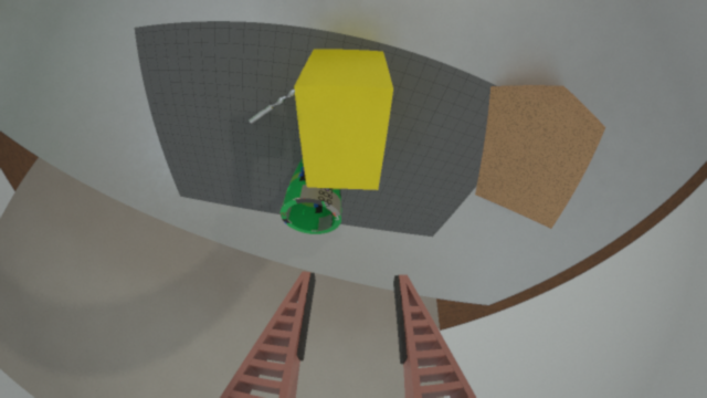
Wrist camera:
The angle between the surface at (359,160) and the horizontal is 0 deg.
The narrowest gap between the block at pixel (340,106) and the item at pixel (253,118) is 6mm.
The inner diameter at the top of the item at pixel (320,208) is 37mm.
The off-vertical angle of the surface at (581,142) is 52 deg.
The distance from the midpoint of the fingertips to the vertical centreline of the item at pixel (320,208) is 75mm.
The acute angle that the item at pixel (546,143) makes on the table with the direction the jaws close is 77 deg.
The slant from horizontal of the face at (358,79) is 90 deg.
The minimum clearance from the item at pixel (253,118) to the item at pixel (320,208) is 50mm.
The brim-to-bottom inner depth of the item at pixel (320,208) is 50mm.
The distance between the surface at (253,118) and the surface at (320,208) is 93mm.
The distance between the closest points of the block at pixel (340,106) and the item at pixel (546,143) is 83mm.
